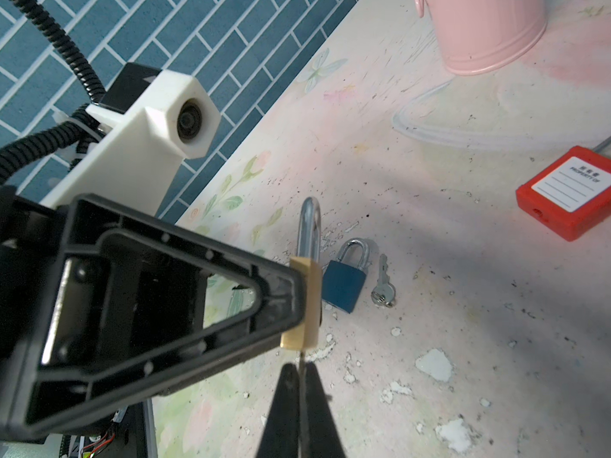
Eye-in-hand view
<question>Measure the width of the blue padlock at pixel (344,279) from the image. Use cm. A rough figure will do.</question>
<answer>4 centimeters</answer>
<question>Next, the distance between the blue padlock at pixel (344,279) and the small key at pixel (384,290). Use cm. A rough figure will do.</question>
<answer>3 centimeters</answer>
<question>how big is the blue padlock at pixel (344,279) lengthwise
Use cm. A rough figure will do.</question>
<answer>7 centimeters</answer>
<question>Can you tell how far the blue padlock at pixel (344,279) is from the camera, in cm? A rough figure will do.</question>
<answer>25 centimeters</answer>
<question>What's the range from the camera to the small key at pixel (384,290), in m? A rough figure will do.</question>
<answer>0.24 meters</answer>
